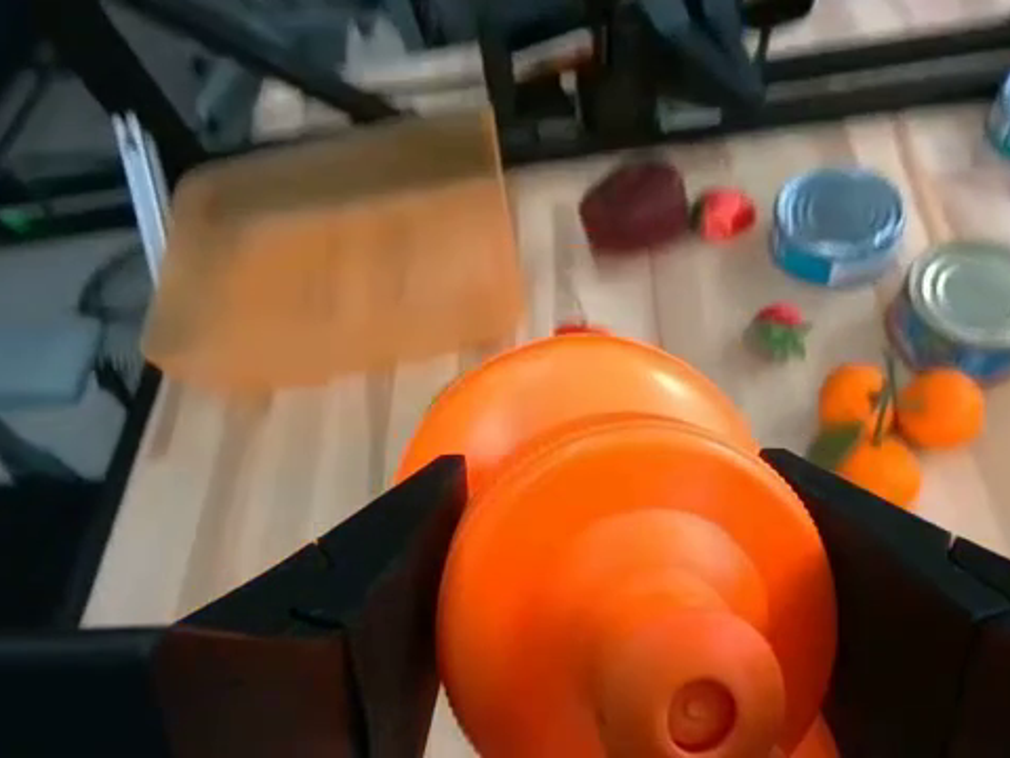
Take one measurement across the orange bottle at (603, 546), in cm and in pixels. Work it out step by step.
Actual size ≈ 4.3 cm
Edges: (453, 546), (821, 546)
Apparent size = 821 − 453 = 368 px
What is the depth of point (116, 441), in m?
0.49
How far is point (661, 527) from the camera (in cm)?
7.5
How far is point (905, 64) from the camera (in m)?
0.55
